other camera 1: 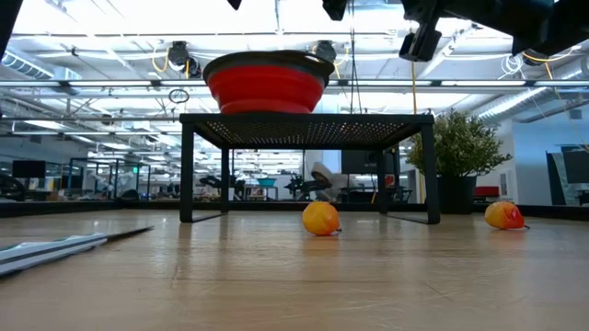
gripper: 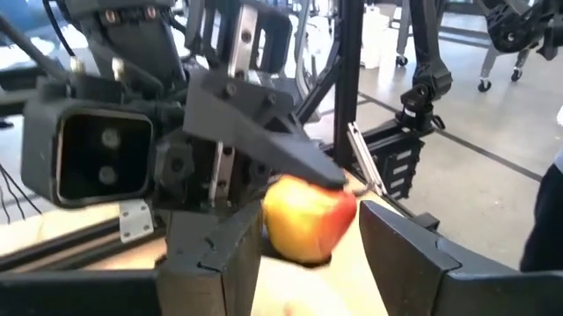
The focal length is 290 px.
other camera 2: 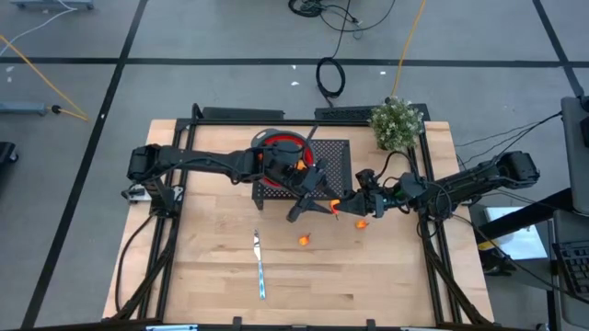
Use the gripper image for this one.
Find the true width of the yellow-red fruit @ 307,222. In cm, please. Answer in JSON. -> {"answer_cm": 2.8}
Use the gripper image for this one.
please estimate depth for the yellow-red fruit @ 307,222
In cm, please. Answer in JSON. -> {"answer_cm": 8.9}
